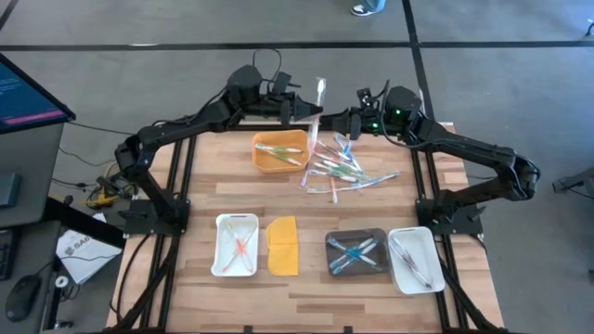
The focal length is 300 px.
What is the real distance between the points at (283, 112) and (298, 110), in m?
0.084
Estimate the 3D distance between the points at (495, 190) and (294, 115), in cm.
52.3
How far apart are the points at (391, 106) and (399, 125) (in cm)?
7.3
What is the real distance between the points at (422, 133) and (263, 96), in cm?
39.4
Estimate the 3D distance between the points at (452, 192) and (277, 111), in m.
0.576
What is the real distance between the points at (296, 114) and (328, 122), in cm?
8.2
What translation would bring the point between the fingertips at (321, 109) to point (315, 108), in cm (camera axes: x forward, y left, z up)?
-1.1, 1.7, 0.0
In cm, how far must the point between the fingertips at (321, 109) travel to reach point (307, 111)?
3.8
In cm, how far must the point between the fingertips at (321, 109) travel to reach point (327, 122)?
4.5
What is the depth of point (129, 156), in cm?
68.6
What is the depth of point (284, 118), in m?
0.675
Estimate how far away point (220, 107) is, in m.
0.725
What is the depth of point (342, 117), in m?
0.713
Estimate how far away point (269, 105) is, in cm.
73.2
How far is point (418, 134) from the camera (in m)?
0.690
